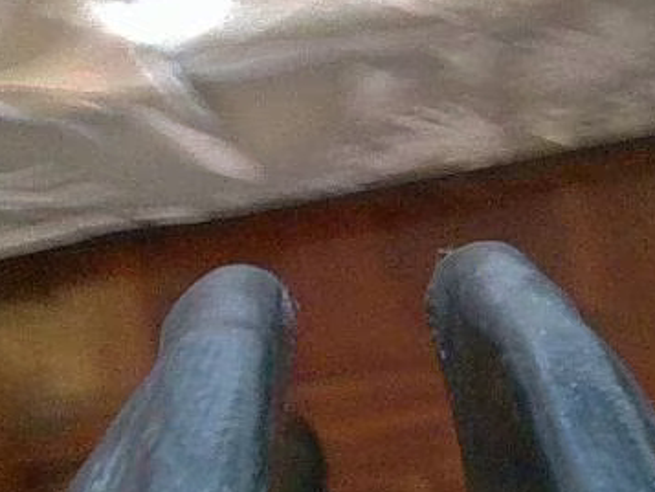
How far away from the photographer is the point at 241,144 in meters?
0.389

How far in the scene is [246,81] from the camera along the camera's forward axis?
34.4 centimetres

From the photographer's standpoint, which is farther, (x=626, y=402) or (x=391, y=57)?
(x=391, y=57)

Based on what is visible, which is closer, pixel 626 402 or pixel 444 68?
pixel 626 402

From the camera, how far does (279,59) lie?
336 mm

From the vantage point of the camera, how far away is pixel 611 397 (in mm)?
62

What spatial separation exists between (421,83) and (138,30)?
0.150m

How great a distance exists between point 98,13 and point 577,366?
271 millimetres

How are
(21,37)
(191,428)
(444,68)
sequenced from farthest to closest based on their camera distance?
(444,68), (21,37), (191,428)

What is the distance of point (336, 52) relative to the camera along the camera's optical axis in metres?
0.341

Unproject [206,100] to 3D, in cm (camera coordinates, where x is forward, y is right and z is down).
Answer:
(34.7, -5.7, -6.9)

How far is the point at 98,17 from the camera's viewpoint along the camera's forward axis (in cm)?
29.1

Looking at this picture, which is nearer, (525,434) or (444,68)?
(525,434)

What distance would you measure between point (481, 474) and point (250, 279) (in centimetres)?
3.4

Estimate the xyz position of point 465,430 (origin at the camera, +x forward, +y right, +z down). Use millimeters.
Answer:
(85, 16, 22)

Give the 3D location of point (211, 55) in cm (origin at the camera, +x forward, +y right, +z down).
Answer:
(32.2, -5.1, -8.4)

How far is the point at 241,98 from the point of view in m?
0.353

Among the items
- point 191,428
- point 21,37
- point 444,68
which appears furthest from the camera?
point 444,68

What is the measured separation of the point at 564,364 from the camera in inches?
2.57

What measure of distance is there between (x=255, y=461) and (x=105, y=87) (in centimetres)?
28.5

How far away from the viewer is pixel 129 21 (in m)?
0.296

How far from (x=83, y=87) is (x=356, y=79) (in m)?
0.130
